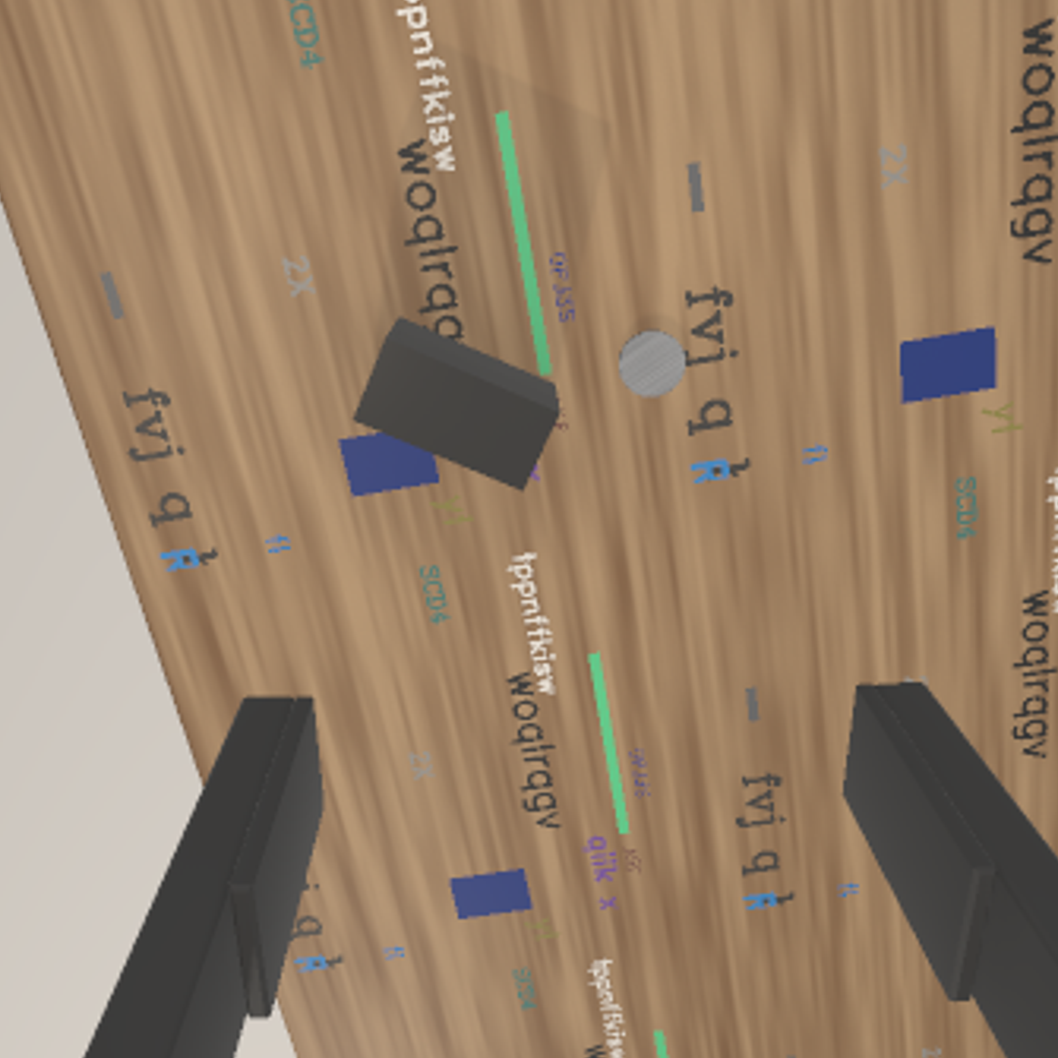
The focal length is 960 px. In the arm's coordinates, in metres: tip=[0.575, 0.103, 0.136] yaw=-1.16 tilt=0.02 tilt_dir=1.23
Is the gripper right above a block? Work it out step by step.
Block: at (459, 402)
Where the gripper would land: (547, 428)
Offset right in the picture ≈ -0.022 m
Offset up in the picture ≈ 0.015 m
Picture right, in the arm's axes = (cos(yaw), sin(yaw)) = (cos(-1.16), sin(-1.16)) = (0.399, -0.917)
Picture up, in the arm's axes = (-sin(yaw), cos(yaw)) = (0.917, 0.399)
Move = offset right · picture right + offset up · picture up = -0.022 · (0.399, -0.917) + 0.015 · (0.917, 0.399) = (0.005, 0.026) m
Goal = tip + move = (0.575, 0.103) + (0.005, 0.026) = (0.580, 0.129) m
Distance to move = √(0.005² + 0.026²) = 0.026 m
Lined up (within 0.02 m)? 0.026 ≥ 0.02, so no
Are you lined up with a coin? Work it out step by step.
Coin: at (652, 364)
Where the gripper would land: (547, 428)
Offset right in the picture ≈ 0.029 m
Offset up in the picture ≈ 0.018 m
Picture right, in the arm's axes = (cos(yaw), sin(yaw)) = (cos(-1.16), sin(-1.16)) = (0.399, -0.917)
Picture up, in the arm's axes = (-sin(yaw), cos(yaw)) = (0.917, 0.399)
Move = offset right · picture right + offset up · picture up = 0.029 · (0.399, -0.917) + 0.018 · (0.917, 0.399) = (0.028, -0.019) m
Goal = tip + move = (0.575, 0.103) + (0.028, -0.019) = (0.603, 0.084) m
Distance to move = √(0.028² + (-0.019)²) = 0.034 m
Lined up (within 0.02 m)? 0.034 ≥ 0.02, so no
